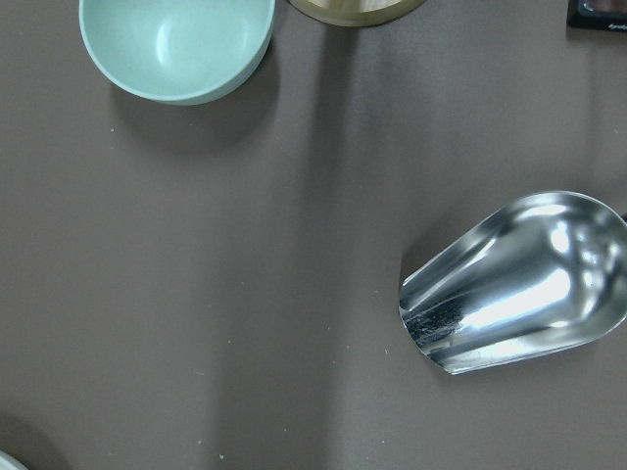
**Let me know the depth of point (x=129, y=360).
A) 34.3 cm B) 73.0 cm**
A) 34.3 cm

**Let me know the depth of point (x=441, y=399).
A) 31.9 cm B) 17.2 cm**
A) 31.9 cm

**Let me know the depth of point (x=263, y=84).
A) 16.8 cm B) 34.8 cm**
B) 34.8 cm

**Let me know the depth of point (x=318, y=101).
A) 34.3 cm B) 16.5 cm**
A) 34.3 cm

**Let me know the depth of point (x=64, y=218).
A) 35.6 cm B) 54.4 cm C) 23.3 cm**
A) 35.6 cm

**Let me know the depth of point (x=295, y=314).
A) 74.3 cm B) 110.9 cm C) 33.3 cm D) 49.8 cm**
C) 33.3 cm

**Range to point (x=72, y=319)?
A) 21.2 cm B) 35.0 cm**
B) 35.0 cm

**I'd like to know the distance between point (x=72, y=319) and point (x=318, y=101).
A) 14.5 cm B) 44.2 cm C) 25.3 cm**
C) 25.3 cm

